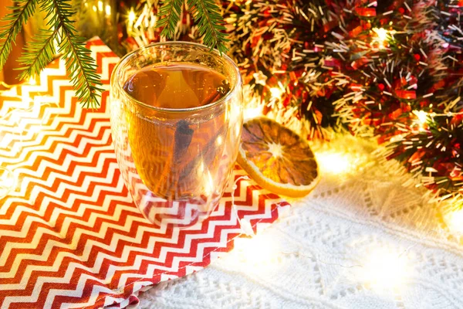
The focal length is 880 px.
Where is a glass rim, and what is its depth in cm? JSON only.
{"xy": [177, 110], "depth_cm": 51.2}
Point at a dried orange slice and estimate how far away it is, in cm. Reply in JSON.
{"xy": [277, 157], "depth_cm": 61.5}
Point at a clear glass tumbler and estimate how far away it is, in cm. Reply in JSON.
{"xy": [176, 137], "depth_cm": 52.6}
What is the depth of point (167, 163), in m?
0.544
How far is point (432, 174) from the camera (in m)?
0.606
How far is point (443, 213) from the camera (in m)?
0.609
